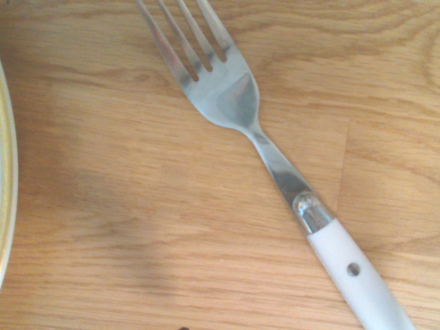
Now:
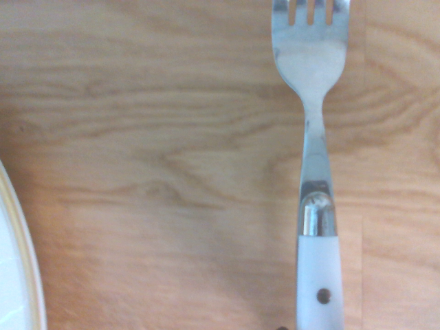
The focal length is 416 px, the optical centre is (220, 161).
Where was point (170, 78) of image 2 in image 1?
out of view
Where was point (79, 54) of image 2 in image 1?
out of view
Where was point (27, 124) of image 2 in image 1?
out of view
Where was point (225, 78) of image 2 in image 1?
out of view
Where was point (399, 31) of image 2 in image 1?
out of view
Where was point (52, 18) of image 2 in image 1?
out of view
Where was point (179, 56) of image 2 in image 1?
out of view
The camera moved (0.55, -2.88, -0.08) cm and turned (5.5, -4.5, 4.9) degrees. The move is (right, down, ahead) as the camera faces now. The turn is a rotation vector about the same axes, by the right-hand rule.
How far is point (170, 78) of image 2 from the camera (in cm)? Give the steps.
Match in image 1: out of view, so can't triangulate
Depth by eye ≈ 18.1 cm
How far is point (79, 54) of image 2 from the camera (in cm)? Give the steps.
Match in image 1: out of view, so can't triangulate
Depth by eye ≈ 18.2 cm
